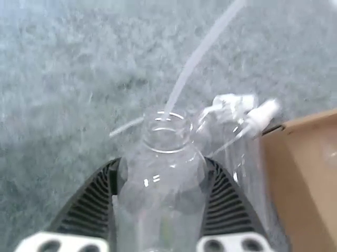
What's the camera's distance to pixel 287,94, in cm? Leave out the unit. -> 27.9
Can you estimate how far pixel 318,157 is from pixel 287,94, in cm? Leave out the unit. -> 8.0
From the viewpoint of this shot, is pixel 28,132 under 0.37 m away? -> yep
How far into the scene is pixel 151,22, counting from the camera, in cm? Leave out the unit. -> 26.1
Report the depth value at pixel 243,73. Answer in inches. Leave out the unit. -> 10.7
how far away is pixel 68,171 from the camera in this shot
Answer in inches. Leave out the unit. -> 7.4
